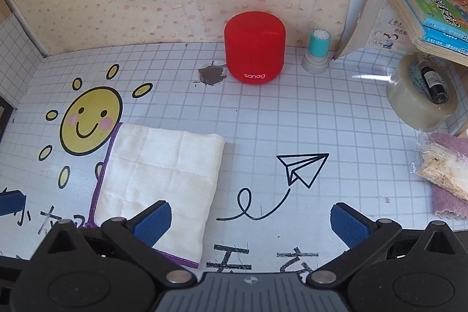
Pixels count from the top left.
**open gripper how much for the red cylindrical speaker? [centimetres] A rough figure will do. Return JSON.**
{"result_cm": 7}

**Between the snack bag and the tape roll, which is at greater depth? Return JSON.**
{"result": "tape roll"}

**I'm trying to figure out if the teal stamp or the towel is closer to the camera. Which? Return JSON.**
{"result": "towel"}

